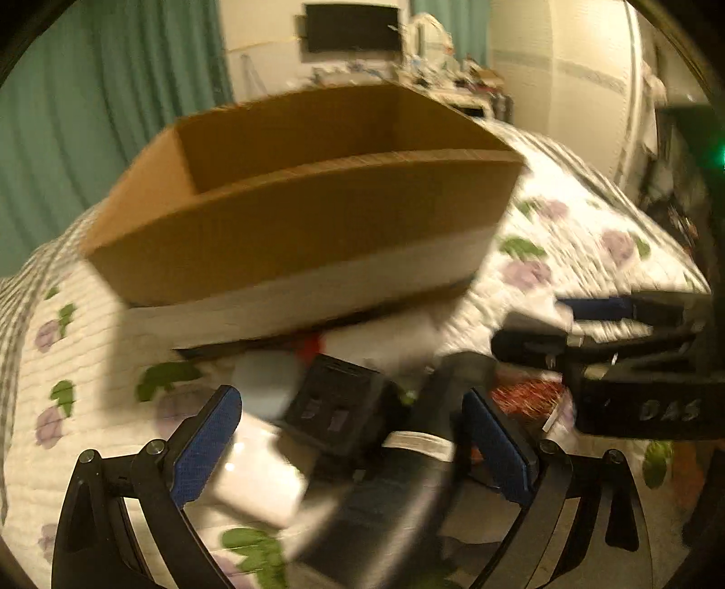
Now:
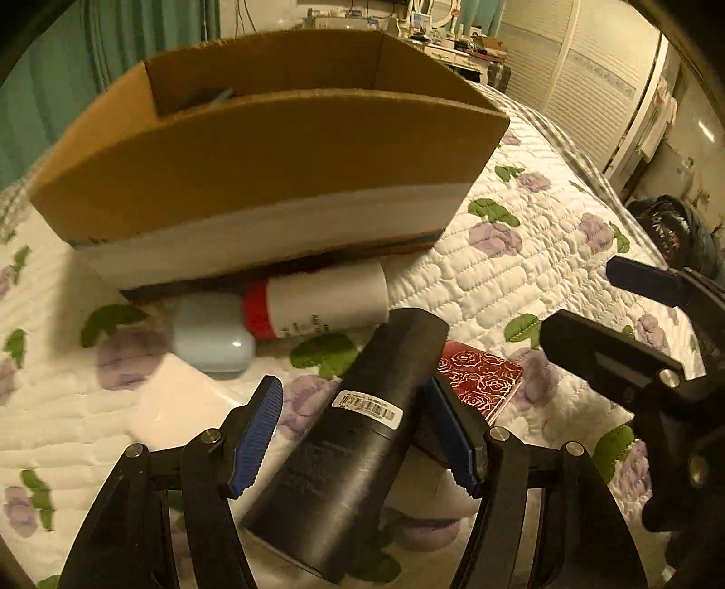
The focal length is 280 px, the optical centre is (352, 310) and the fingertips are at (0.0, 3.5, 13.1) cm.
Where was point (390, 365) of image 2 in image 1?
[439, 404]
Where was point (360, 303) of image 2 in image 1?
[409, 349]
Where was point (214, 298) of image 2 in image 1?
[270, 356]
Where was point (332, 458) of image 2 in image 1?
[386, 492]
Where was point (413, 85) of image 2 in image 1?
[430, 137]
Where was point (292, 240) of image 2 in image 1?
[339, 299]
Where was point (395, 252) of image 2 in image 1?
[436, 299]
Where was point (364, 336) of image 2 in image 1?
[415, 381]
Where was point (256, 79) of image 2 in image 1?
[284, 143]
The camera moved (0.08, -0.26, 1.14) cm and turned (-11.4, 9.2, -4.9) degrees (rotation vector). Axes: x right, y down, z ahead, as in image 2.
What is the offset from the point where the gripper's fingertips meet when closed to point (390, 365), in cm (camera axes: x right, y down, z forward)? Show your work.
Same point in image 1: (439, 404)
Lens distortion: too large to triangulate
Depth ≈ 11.8 cm
Right of the camera = (x - centre x) * depth / focal length = (390 - 352) * 11.8 / 280 = 1.6 cm
Down from the camera = (y - centre y) * depth / focal length = (365 - 310) * 11.8 / 280 = 2.3 cm
From the fingertips = (right, down, depth) - fingertips = (1.6, 2.3, 11.8) - (0.0, 3.5, 13.1) = (1.6, -1.2, -1.3) cm
Between the fingers? maybe
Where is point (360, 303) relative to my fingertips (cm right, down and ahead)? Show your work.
Same point in image 1: (409, 349)
Lens distortion: small
Corrected for the turn = (409, 349) rotated by (11.4, -9.2, 4.9) degrees = (362, 295)
Shift in y = 295 - 303 = -8 px, too small to triangulate
Depth ≈ 14.1 cm
Right of the camera = (x - centre x) * depth / focal length = (360 - 352) * 14.1 / 280 = 0.4 cm
Down from the camera = (y - centre y) * depth / focal length = (303 - 310) * 14.1 / 280 = -0.4 cm
From the fingertips = (right, down, depth) - fingertips = (0.4, -0.4, 14.1) - (0.0, 3.5, 13.1) = (0.4, -3.9, 1.0) cm
Between the fingers? no
